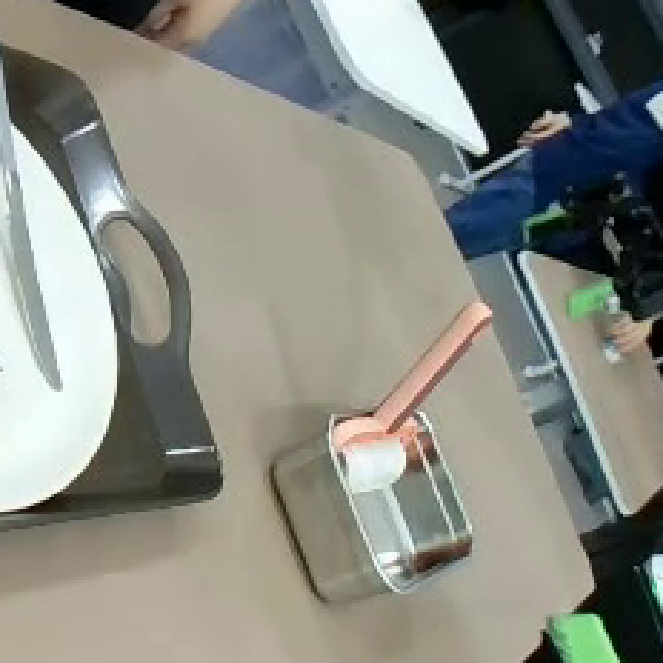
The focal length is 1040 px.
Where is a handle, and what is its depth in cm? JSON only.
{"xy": [472, 318], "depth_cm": 68.1}
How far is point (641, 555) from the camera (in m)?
2.075
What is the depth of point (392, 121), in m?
1.545
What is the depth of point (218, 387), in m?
0.677
